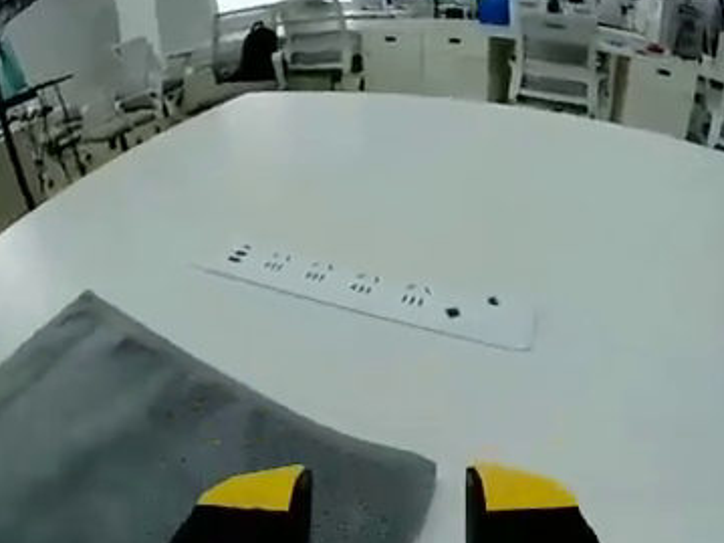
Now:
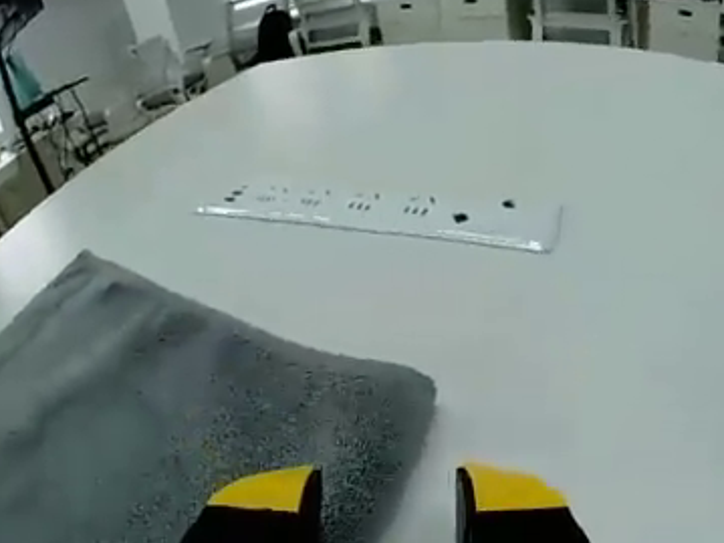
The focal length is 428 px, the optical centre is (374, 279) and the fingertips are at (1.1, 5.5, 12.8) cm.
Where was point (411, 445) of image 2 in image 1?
[418, 517]
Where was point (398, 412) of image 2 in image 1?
[407, 490]
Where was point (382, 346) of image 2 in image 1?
[389, 431]
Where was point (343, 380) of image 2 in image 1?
[355, 460]
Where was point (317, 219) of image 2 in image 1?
[322, 296]
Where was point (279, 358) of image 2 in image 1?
[295, 432]
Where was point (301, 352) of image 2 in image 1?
[315, 428]
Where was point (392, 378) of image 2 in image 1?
[399, 463]
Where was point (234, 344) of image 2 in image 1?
[259, 418]
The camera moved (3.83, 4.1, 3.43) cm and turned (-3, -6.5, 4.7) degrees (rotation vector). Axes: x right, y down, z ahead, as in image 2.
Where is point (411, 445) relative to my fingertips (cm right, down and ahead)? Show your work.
In image 1: (418, 517)
Lens distortion: too large to triangulate
Estimated depth ≈ 15.8 cm
Right of the camera ≈ 1.4 cm
Down from the camera ≈ 6.5 cm
From the fingertips = (right, down, depth) - fingertips = (1.4, 6.5, 15.8) - (1.1, 5.5, 12.8) = (0.3, 1.0, 3.0) cm
Between the fingers? no
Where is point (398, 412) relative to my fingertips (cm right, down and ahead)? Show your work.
In image 1: (407, 490)
Lens distortion: too large to triangulate
Estimated depth ≈ 16.8 cm
Right of the camera ≈ 1.0 cm
Down from the camera ≈ 5.4 cm
From the fingertips = (right, down, depth) - fingertips = (1.0, 5.4, 16.8) - (1.1, 5.5, 12.8) = (-0.1, -0.1, 4.0) cm
Between the fingers? no
